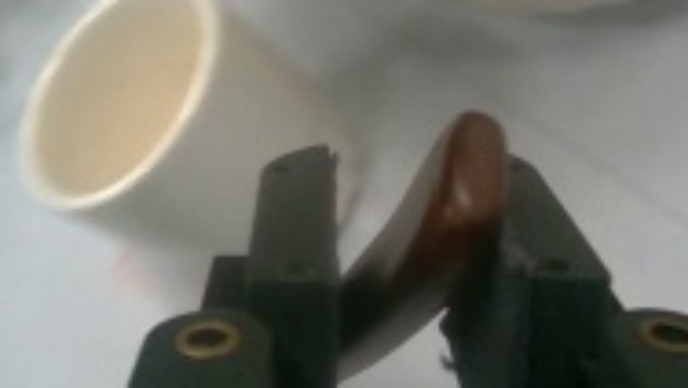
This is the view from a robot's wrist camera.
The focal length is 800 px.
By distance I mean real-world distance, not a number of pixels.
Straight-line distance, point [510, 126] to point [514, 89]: 1.1 centimetres.
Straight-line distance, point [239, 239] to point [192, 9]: 5.7 centimetres.
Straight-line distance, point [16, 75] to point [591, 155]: 26.7 centimetres.
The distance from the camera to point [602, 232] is 18.1 centimetres.
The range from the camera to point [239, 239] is 19.6 centimetres.
